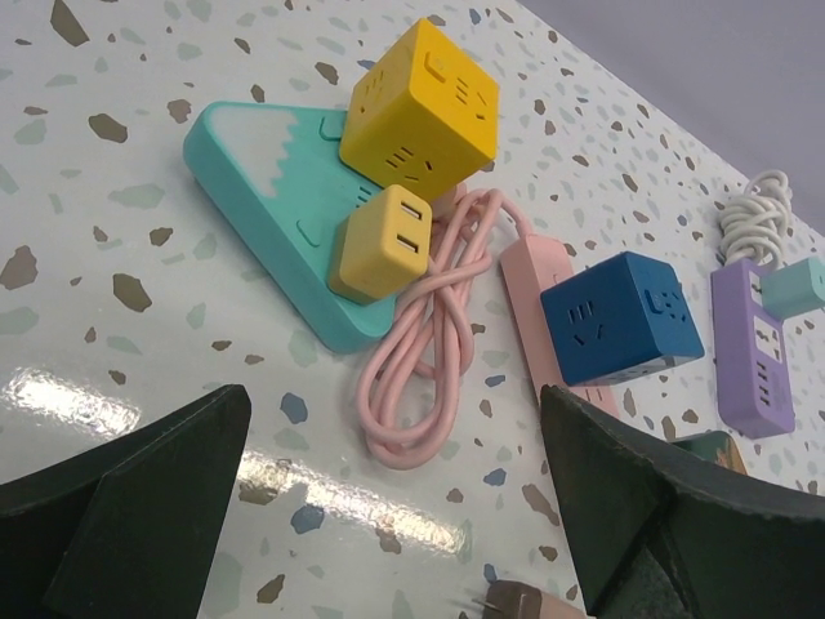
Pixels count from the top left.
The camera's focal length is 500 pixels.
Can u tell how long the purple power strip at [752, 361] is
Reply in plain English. A ruler laid along the purple power strip at [752, 361] would read about 158 mm.
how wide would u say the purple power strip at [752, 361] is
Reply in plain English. The purple power strip at [752, 361] measures 62 mm across.
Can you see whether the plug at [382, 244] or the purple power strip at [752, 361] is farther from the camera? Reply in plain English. Looking at the plug at [382, 244] and the purple power strip at [752, 361], the one further back is the purple power strip.
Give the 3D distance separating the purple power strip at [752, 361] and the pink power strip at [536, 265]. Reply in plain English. A straight line from the purple power strip at [752, 361] to the pink power strip at [536, 265] would be 222 mm long.
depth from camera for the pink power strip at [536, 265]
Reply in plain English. Measured from the camera, the pink power strip at [536, 265] is 318 mm away.
